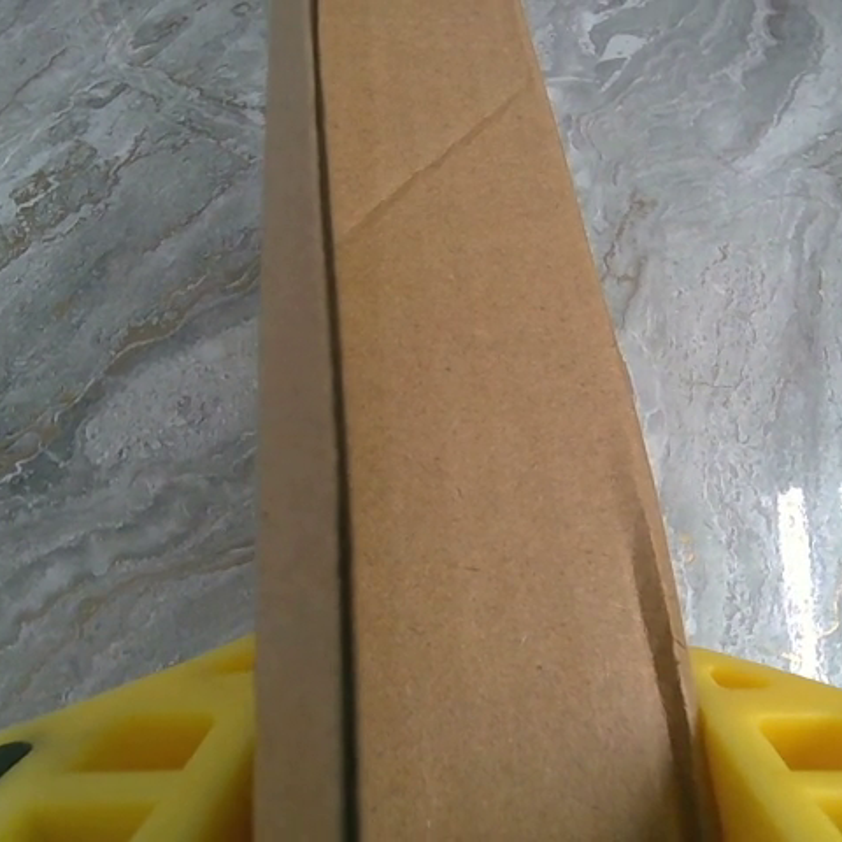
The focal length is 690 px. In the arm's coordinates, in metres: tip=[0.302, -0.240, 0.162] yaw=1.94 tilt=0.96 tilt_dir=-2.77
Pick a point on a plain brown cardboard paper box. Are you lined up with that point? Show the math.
Plain brown cardboard paper box: at (474, 676)
Where the gripper would land if lowered vertically: (490, 681)
Error right in the picture: about -0.001 m
Error up in the picture: about -0.004 m
Picture right, in the arm's axes = (cos(yaw), sin(yaw)) = (cos(1.94), sin(1.94)) = (-0.361, 0.933)
Picture up, in the arm's axes = (-sin(yaw), cos(yaw)) = (-0.933, -0.361)
Move = error right * picture right + error up * picture up = -0.001 * (-0.361, 0.933) + (-0.004) * (-0.933, -0.361) = (0.004, 0.001) m
Target = tip + move = (0.302, -0.240) + (0.004, 0.001) = (0.306, -0.239) m
Distance to move = sqrt(0.004^2 + 0.001^2) = 0.004 m
Lined up (within 0.02 m)? 0.004 < 0.02, so yes
